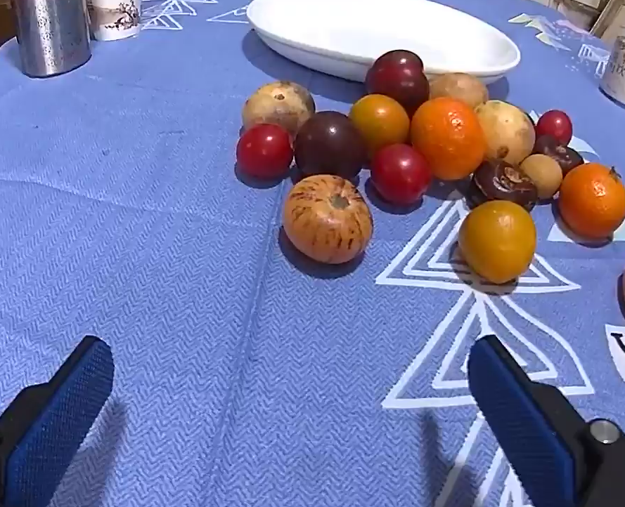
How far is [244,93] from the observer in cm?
29.8

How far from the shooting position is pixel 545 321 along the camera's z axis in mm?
179

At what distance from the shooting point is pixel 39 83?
11.63 inches

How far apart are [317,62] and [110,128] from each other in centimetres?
15.4

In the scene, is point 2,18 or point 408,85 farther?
point 2,18

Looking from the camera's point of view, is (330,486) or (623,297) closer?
(330,486)

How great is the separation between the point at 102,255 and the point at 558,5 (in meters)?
1.802

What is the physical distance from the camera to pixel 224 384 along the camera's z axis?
0.149 metres

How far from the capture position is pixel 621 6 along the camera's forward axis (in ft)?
3.592

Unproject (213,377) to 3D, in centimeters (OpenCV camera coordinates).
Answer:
(-3.5, 4.5, 15.0)

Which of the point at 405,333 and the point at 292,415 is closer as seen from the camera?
the point at 292,415

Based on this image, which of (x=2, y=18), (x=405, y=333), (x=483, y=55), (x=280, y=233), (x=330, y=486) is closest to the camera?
(x=330, y=486)

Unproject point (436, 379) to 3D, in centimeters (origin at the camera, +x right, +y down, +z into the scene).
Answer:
(4.8, 4.9, 15.7)

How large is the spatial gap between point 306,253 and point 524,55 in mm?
435

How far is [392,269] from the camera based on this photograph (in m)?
0.196

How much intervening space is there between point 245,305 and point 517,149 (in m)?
0.182

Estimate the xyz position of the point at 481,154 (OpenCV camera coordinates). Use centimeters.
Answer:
(9.2, -5.2, 21.8)

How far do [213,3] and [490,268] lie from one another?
1.528 feet

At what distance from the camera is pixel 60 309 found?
159 millimetres

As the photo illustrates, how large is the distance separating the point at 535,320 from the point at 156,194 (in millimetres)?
198

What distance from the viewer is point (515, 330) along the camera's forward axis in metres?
0.176

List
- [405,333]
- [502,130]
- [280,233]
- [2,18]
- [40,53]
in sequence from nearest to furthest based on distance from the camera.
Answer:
[405,333], [280,233], [502,130], [40,53], [2,18]

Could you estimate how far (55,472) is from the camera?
2.78 inches
